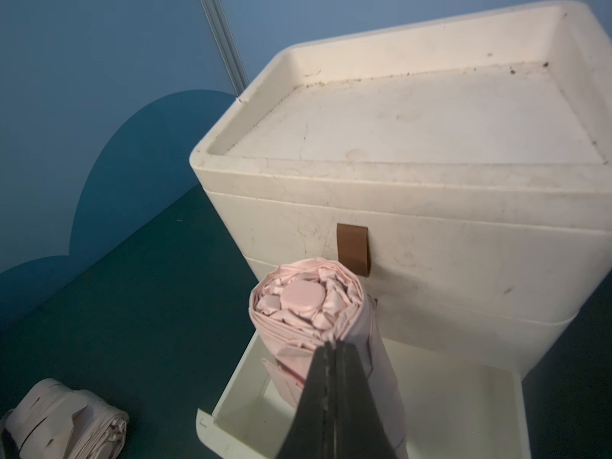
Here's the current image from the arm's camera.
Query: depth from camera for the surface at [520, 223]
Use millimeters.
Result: 116 millimeters
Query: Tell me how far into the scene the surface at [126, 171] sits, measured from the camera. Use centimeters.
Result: 62.8 centimeters
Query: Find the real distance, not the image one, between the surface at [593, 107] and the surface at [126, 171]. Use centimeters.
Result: 76.6 centimeters
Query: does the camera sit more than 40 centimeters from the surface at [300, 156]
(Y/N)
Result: N
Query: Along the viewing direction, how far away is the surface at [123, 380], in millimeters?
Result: 383 millimeters
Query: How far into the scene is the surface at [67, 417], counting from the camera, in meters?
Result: 0.315 meters
